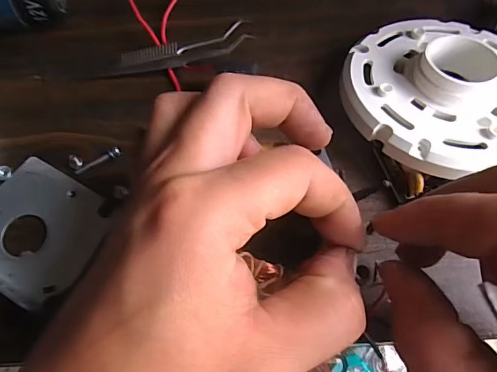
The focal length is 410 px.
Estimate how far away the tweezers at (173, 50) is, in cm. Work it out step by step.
Opposite edges: (94, 77), (249, 33)
Physical size across the line of sight ≈ 9.9 cm
Size in pixels = √((249 − 94)² + (77 − 33)²) = 161 px
Distance from the camera = focal length × physical size ÷ size in pixels = 410 × 9.9 ÷ 161 = 25.2 cm
